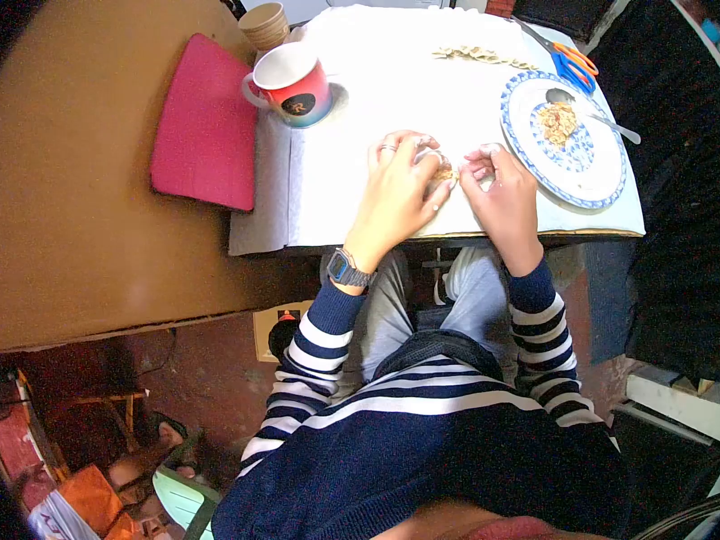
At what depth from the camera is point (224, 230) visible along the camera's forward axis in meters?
0.329

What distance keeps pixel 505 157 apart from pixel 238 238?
32.3cm

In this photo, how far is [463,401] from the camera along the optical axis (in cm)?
23.7

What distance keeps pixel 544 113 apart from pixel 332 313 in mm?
400

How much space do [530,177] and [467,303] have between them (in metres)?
0.263

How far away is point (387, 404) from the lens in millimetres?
249

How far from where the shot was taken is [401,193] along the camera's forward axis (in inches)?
10.13

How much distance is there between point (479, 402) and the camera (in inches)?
9.10

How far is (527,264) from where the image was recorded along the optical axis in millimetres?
243

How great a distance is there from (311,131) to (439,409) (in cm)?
36.4

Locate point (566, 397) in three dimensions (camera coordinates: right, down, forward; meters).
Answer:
(0.244, 0.152, 0.233)

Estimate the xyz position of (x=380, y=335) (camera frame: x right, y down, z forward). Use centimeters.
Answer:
(3.3, 10.7, 44.0)

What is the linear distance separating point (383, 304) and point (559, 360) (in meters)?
0.278

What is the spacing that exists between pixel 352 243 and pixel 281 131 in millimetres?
196

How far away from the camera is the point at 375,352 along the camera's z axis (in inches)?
17.30

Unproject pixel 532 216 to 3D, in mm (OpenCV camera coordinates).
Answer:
(168, -53, 229)

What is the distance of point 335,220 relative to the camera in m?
0.324

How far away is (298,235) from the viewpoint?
12.75 inches
